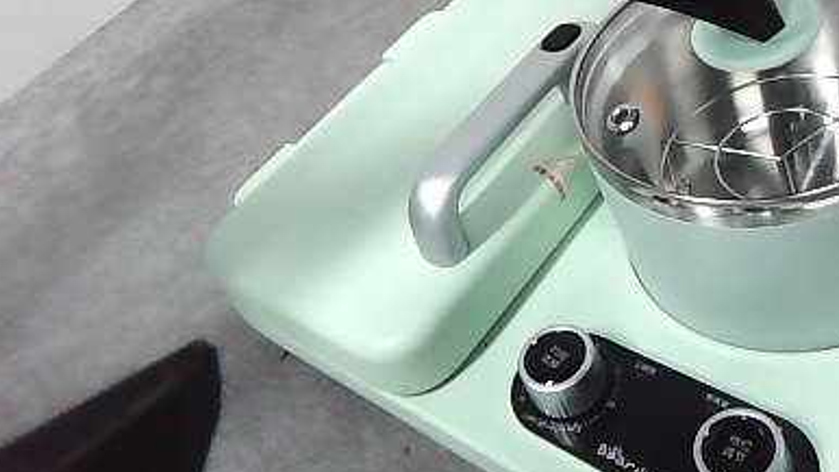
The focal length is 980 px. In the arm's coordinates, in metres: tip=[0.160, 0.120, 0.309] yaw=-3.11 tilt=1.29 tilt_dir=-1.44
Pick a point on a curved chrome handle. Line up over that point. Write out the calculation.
Curved chrome handle: at (435, 203)
Going straight down, the gripper lands: below the image
Gap right in the image ≈ -0.111 m
Gap up in the image ≈ 0.238 m
Image right, in the arm's axes = (cos(yaw), sin(yaw)) = (cos(-3.11), sin(-3.11)) = (-1.000, -0.032)
Image up, in the arm's axes = (-sin(yaw), cos(yaw)) = (0.032, -1.000)
Move = gap right × image right + gap up × image up = -0.111 × (-1.000, -0.032) + 0.238 × (0.032, -1.000) = (0.119, -0.234) m
Target = tip + move = (0.160, 0.120) + (0.119, -0.234) = (0.279, -0.114) m
Distance to move = √(0.119² + (-0.234)²) = 0.263 m
Lined up before the move (within 0.02 m)? 0.263 ≥ 0.02, so no
